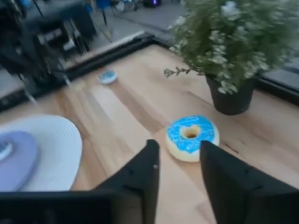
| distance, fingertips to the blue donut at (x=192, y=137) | 21 cm |
